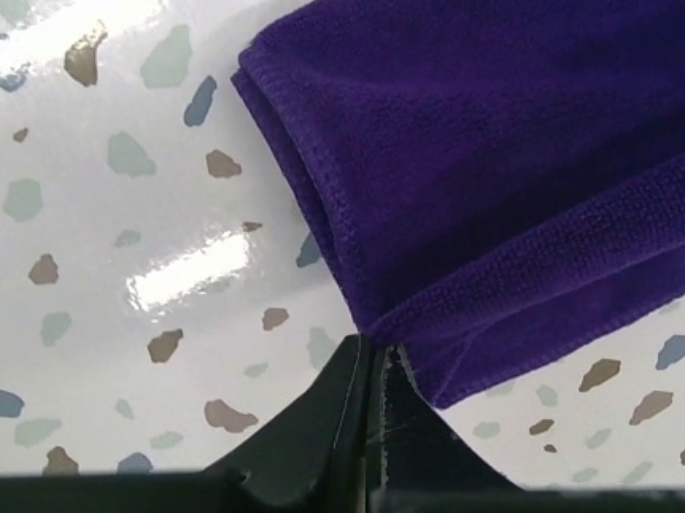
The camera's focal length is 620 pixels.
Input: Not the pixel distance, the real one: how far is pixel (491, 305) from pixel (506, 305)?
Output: roughly 0.4 centimeters
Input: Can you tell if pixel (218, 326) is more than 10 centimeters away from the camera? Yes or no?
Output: yes
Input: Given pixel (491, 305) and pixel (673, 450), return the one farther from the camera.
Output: pixel (673, 450)
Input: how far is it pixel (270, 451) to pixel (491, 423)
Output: roughly 17.7 centimeters
